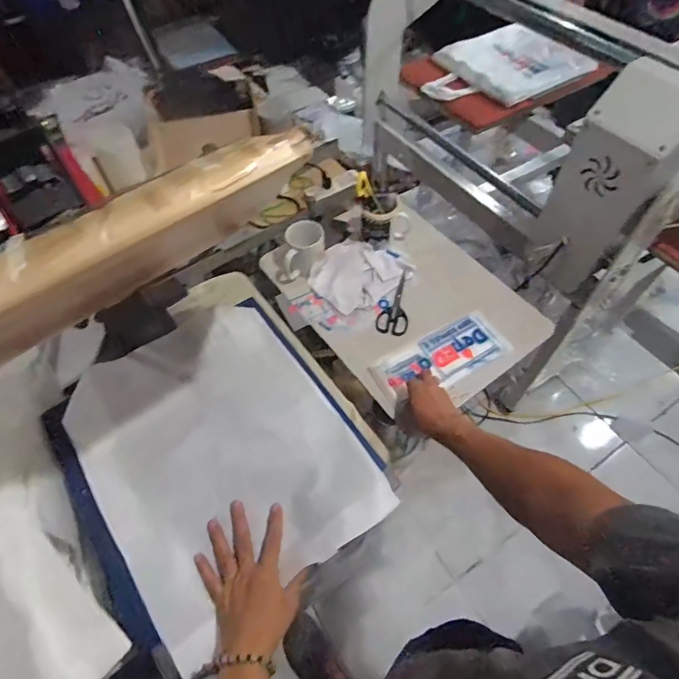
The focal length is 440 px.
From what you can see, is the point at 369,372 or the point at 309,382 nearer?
the point at 309,382

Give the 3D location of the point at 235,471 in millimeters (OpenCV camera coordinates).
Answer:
(-157, 199, 665)

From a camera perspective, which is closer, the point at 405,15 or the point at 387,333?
the point at 387,333

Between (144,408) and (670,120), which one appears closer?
(144,408)

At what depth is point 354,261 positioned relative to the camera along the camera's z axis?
99.2 cm

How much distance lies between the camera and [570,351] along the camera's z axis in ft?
4.707

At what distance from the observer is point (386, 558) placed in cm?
134.9

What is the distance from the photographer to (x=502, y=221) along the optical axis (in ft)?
3.808

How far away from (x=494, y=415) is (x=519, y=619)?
635 millimetres

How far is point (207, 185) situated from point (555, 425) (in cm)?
161.3

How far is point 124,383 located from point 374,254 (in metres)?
0.577

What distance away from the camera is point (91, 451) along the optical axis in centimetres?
62.3

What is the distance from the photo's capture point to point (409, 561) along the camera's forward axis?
1343 mm

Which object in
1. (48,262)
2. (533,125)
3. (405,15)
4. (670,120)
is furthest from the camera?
(533,125)

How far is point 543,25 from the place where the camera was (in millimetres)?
1055

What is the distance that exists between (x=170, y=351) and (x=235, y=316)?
0.393 ft

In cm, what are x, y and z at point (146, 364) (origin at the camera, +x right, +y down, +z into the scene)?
(-31.5, 4.1, 72.0)

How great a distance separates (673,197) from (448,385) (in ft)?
1.731

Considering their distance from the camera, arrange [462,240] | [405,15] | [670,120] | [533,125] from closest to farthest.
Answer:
[670,120] → [405,15] → [533,125] → [462,240]

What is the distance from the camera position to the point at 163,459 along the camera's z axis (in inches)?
25.54

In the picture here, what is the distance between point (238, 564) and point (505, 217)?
1002 millimetres

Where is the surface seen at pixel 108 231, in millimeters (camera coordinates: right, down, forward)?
(-157, -74, 301)

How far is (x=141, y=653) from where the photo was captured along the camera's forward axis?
52.4cm
